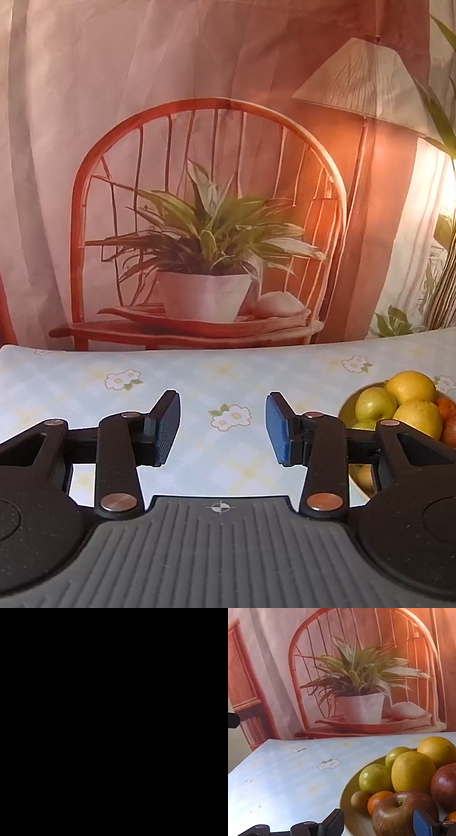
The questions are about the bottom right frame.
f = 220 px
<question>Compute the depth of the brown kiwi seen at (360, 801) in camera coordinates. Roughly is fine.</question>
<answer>10 in.</answer>
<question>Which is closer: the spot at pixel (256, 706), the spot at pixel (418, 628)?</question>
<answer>The spot at pixel (418, 628).</answer>
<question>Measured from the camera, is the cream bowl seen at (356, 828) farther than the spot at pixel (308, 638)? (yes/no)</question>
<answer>No.</answer>
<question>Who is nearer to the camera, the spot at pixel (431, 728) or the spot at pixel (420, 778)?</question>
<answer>The spot at pixel (420, 778).</answer>
